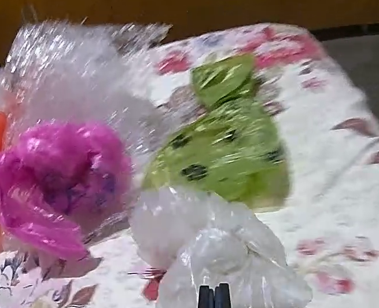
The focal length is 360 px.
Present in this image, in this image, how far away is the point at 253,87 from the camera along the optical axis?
0.33 metres

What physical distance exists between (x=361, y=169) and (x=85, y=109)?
19.6 centimetres

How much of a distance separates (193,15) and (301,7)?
504 millimetres

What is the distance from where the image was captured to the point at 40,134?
0.21 m

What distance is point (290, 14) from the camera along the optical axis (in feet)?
5.10

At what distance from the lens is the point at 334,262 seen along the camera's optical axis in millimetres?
162

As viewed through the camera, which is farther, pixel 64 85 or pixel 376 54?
pixel 376 54

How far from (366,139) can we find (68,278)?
0.22 m

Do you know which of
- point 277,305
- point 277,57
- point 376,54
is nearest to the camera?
point 277,305

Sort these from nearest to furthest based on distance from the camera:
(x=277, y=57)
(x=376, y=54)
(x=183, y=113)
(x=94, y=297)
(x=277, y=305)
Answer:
(x=277, y=305), (x=94, y=297), (x=183, y=113), (x=277, y=57), (x=376, y=54)

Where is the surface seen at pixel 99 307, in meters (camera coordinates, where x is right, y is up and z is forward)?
(-0.052, -0.084, 0.183)

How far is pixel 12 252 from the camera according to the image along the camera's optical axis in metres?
0.24

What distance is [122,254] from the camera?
0.691ft

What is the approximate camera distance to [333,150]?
8.98 inches

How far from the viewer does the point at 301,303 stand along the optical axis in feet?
0.42

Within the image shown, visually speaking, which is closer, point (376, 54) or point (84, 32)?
point (84, 32)

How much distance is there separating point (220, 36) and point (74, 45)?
0.822 feet

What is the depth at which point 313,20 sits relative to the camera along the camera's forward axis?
1.56 metres

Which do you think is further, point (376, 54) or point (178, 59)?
point (376, 54)

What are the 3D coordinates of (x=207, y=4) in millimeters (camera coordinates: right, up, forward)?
(75, 691, 1540)

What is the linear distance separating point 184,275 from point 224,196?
0.279 ft

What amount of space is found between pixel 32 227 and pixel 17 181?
0.03m

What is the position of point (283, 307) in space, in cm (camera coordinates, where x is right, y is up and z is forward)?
(3.6, -5.9, 12.6)
